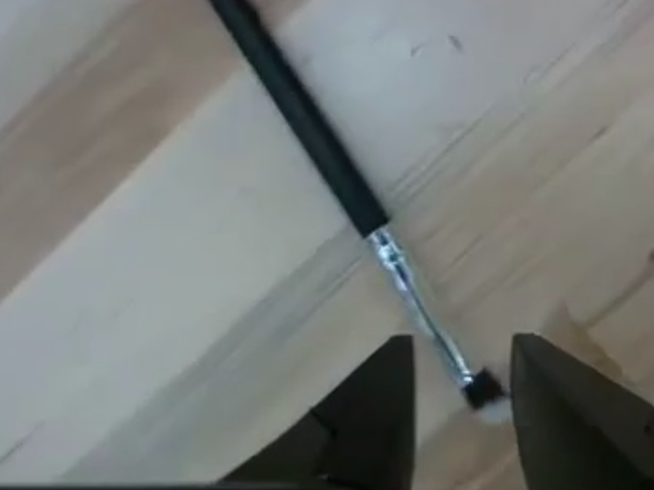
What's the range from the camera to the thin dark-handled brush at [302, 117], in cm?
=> 14.2
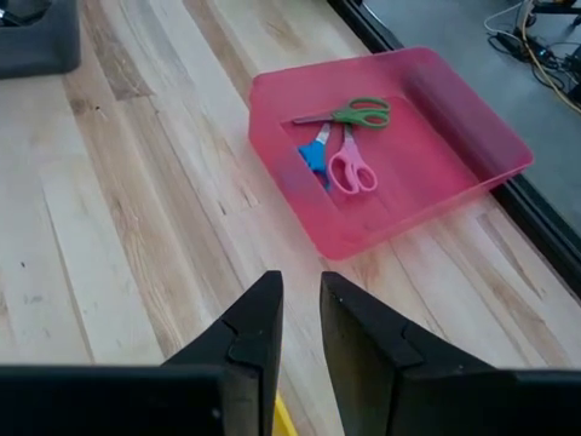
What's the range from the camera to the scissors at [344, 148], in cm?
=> 43.4
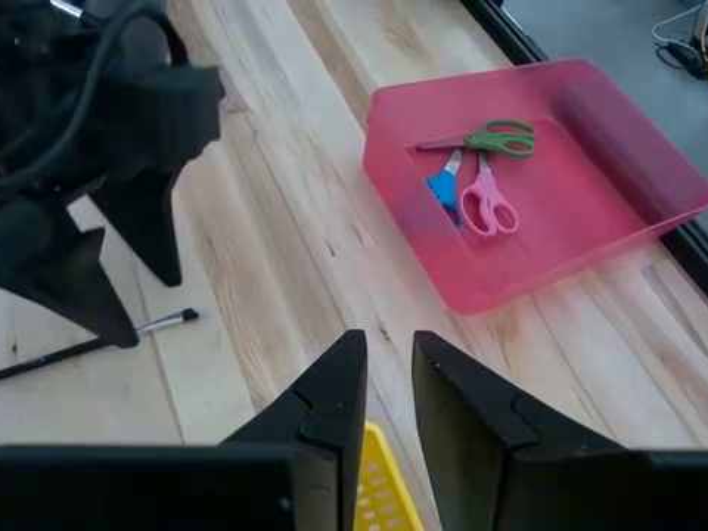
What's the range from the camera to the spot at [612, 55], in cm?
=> 244.9
